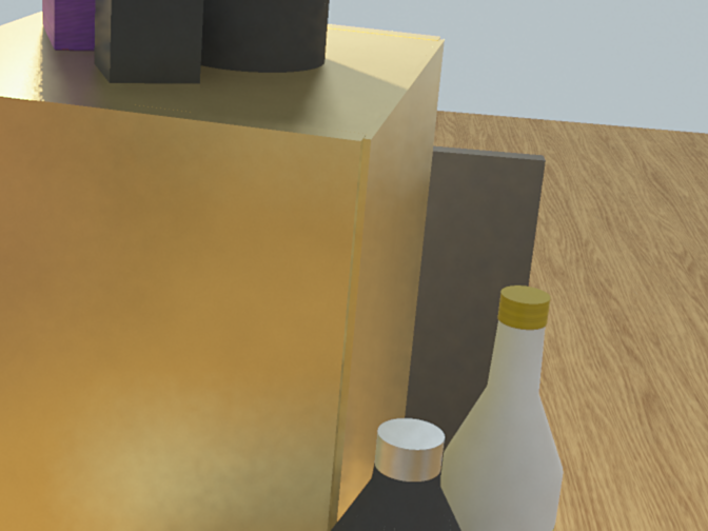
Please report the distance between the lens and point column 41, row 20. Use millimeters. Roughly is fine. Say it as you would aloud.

eight hundred ten millimetres

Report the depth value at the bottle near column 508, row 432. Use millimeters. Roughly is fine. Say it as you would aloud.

eight hundred seven millimetres

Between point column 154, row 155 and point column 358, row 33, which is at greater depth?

point column 358, row 33

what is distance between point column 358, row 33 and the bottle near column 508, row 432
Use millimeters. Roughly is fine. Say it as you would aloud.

two hundred seventy-three millimetres

